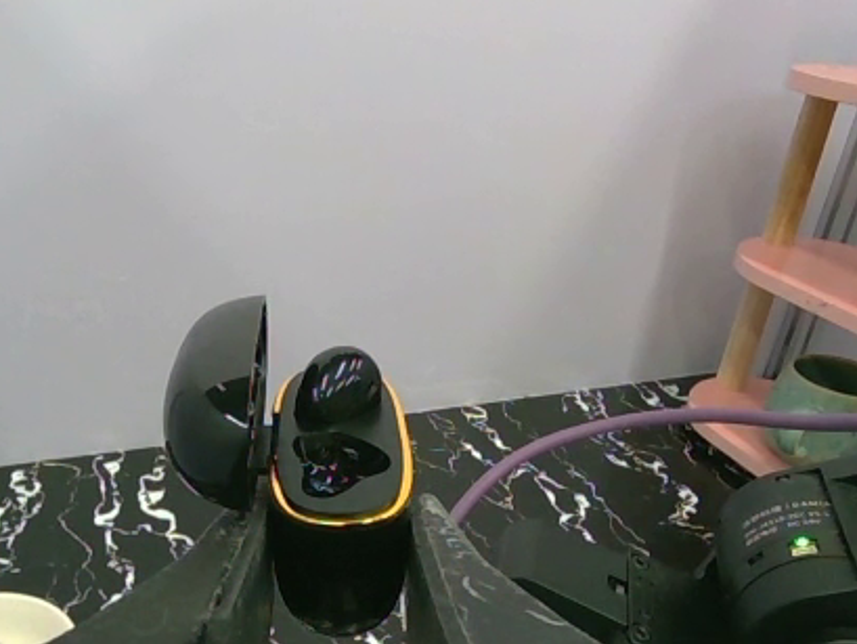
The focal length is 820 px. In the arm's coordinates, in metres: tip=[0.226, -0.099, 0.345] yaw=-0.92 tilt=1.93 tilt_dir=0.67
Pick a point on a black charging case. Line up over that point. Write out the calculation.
Black charging case: pixel (342, 502)
Where the gripper would land: (338, 510)
Error right in the picture ≈ -0.001 m
Error up in the picture ≈ -0.019 m
Picture right, in the arm's axes = (cos(yaw), sin(yaw)) = (cos(-0.92), sin(-0.92)) = (0.606, -0.796)
Picture up, in the arm's axes = (-sin(yaw), cos(yaw)) = (0.796, 0.606)
Move = error right × picture right + error up × picture up = -0.001 × (0.606, -0.796) + (-0.019) × (0.796, 0.606) = (-0.016, -0.011) m
Goal = tip + move = (0.226, -0.099) + (-0.016, -0.011) = (0.210, -0.110) m
Length of the move = √((-0.016)² + (-0.011)²) = 0.019 m
Lined up before the move (within 0.02 m)? 0.019 < 0.02, so yes
